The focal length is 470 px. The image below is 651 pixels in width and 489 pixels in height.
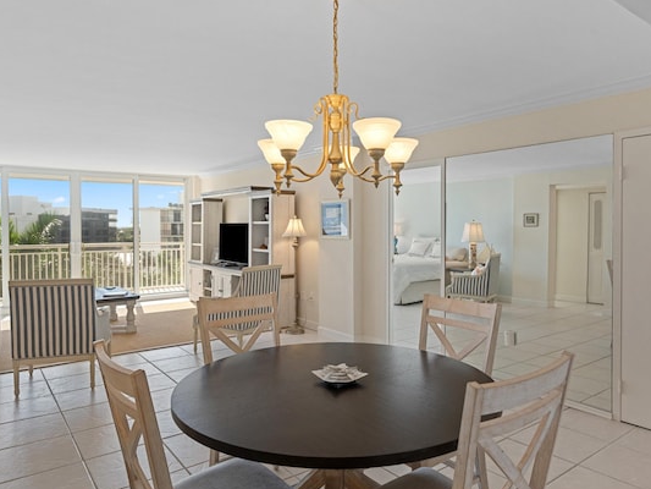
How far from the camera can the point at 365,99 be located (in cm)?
366

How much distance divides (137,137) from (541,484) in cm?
503

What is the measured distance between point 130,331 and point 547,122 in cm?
508

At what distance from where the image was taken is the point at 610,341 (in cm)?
335

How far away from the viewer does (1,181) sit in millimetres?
7301

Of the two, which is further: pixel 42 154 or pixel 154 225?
pixel 154 225

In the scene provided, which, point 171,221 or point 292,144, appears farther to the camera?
point 171,221

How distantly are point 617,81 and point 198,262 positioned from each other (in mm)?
6482

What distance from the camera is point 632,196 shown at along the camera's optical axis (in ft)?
10.5

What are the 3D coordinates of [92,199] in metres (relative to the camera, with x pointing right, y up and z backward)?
(-3.99, 0.76, -8.04)

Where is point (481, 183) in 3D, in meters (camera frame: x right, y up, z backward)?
(1.40, 0.54, -4.19)

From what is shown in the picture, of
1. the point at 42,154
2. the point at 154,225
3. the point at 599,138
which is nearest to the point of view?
the point at 599,138

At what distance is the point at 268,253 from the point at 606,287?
414 cm

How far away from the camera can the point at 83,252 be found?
26.0ft

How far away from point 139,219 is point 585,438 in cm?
756

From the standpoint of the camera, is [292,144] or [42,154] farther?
[42,154]

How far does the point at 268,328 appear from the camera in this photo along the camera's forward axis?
2952 mm

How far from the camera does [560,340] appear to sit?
3.65 m

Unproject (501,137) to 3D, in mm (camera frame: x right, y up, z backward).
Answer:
(1485, 902, -3958)

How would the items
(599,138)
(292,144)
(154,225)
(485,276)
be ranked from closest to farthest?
(292,144), (599,138), (485,276), (154,225)

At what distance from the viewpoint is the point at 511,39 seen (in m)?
2.49

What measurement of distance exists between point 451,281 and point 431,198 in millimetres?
850

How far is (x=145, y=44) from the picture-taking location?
8.43 ft
